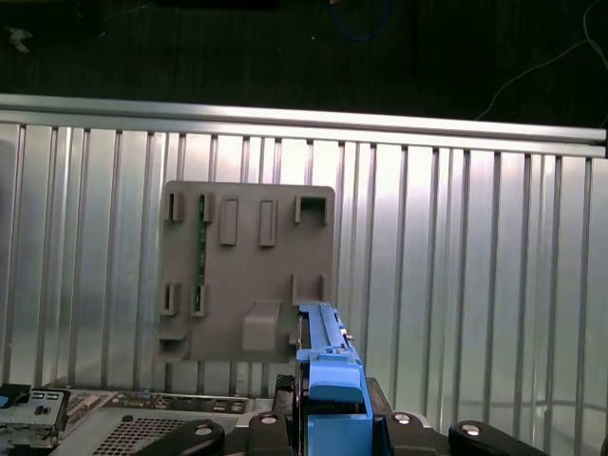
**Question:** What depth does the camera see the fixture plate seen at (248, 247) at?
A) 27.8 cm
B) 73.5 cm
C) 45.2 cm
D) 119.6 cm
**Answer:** C

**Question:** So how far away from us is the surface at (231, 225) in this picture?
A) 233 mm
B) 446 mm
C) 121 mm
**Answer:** B

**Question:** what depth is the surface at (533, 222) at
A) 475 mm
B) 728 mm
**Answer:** A

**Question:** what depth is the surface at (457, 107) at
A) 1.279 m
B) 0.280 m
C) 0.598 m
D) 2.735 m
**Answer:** A

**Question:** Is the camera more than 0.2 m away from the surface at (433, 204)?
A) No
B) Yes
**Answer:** B

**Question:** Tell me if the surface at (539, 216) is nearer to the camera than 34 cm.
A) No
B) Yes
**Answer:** A

